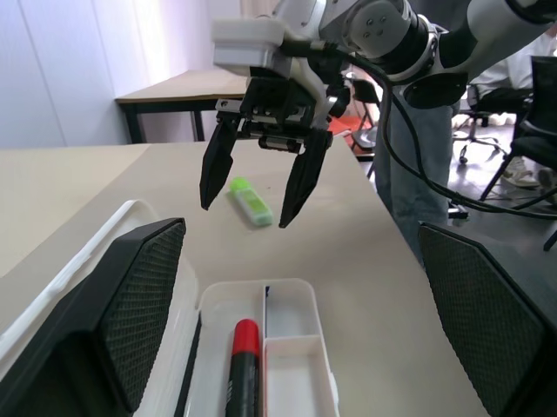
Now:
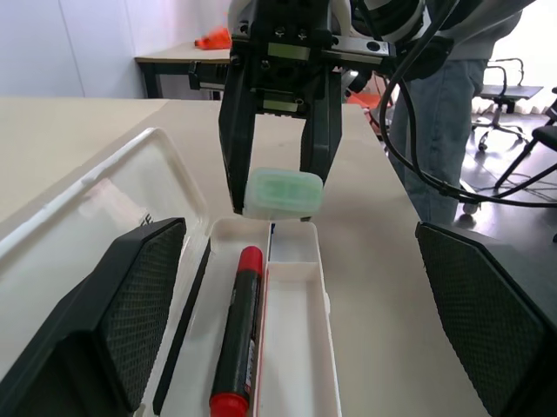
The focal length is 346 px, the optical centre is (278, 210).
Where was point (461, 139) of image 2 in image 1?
[445, 160]
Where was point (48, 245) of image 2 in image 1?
hidden
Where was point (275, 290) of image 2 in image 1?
[274, 370]
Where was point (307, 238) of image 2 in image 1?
[305, 303]
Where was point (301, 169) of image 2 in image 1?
moved
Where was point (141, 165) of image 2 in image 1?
hidden
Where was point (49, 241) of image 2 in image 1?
hidden
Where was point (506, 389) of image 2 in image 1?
on the gripper
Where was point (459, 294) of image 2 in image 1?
on the gripper
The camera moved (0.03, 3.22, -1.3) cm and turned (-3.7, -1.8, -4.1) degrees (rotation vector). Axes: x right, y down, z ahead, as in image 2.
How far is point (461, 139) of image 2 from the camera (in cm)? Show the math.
Same point in image 1: (445, 160)
Lens distortion: small
Corrected for the turn = (445, 160) rotated by (3.7, 1.8, 4.1) degrees = (465, 149)
Shift in y = 149 - 139 = 10 px
Pixels from centre = 149 - 210 = -61 px
Depth = (focal length * move down - pixels from centre * move ahead) / shift = (346 * 3.22 - (-61) * (-1.3)) / 10 = (1114.12 - 79.3) / 10 = 1034.82 / 10 = 103.5 cm
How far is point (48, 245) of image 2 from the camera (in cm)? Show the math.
Same point in image 1: hidden, so can't triangulate
Estimated depth ~ 14.3 cm
